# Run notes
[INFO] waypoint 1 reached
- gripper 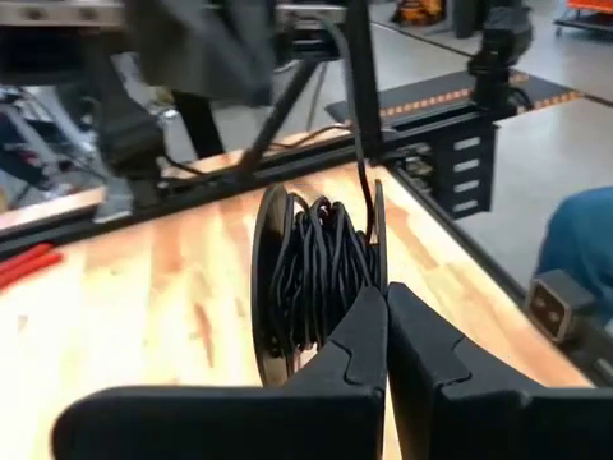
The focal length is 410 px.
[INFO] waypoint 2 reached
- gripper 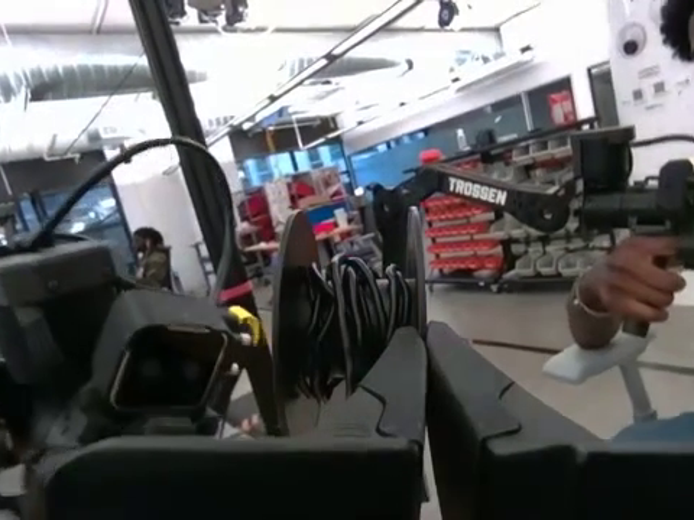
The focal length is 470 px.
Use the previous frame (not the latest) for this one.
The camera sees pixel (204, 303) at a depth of 49.0 cm.
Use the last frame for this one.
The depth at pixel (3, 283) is 22.6 cm.
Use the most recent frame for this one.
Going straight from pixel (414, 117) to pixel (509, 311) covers 280.6 cm.
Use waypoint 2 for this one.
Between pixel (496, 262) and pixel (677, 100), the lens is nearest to pixel (677, 100).
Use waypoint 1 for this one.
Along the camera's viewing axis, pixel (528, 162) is 205.2 cm out.
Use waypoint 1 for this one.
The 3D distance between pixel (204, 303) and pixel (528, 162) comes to 206.1 cm.
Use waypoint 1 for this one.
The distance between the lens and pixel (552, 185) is 183.6 cm.
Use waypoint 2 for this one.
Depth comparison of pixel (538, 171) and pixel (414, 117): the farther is pixel (414, 117).
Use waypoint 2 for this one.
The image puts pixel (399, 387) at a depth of 7.0 cm.
